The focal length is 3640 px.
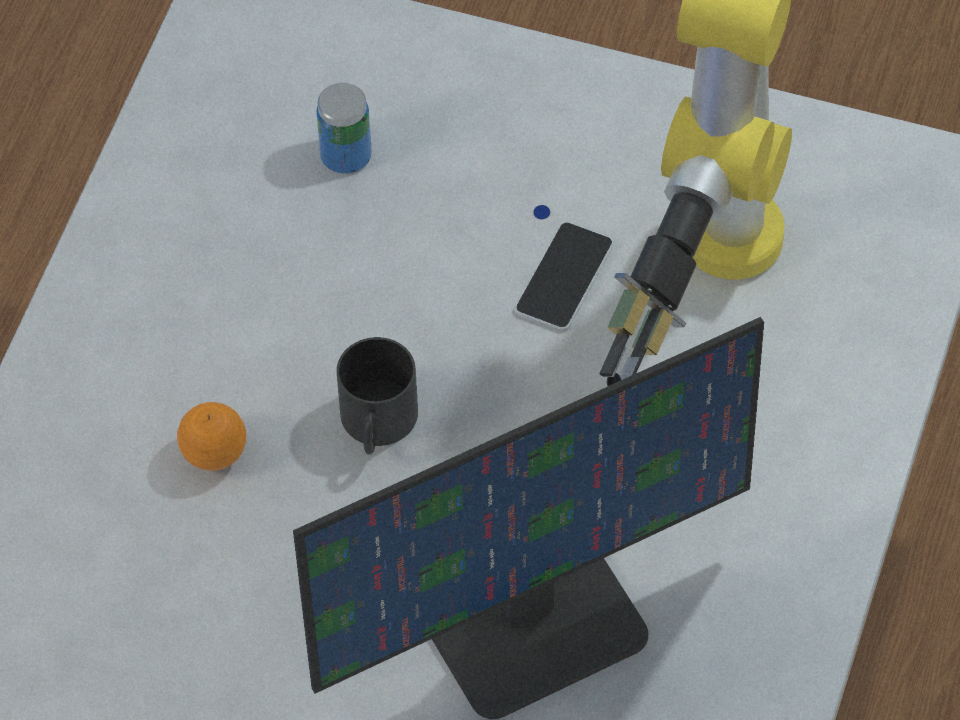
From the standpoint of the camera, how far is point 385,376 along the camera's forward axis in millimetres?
4284

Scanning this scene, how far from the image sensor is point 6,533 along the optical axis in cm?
419.1

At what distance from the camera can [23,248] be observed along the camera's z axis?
17.550 ft

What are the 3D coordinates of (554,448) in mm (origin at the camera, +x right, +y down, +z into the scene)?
(78, 92, 3806)

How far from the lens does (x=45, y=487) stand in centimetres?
422.4

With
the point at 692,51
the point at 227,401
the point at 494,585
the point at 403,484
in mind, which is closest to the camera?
the point at 403,484

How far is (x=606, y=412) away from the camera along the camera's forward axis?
3.801 m

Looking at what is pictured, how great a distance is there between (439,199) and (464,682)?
673 mm

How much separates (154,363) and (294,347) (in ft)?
0.547

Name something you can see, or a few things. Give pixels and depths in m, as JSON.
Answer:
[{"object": "mug", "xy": [377, 392], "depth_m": 4.283}, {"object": "monitor", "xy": [531, 533], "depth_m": 3.925}]

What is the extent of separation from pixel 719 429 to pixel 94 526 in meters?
0.753

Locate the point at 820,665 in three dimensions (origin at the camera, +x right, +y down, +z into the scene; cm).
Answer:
(38.1, 34.2, 407.8)

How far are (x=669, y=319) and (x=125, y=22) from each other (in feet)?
6.044

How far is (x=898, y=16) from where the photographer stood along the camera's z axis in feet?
18.239

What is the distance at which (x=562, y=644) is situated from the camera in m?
4.087

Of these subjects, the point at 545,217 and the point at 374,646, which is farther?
the point at 545,217

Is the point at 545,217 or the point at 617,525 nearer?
the point at 617,525

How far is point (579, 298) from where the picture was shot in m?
4.347
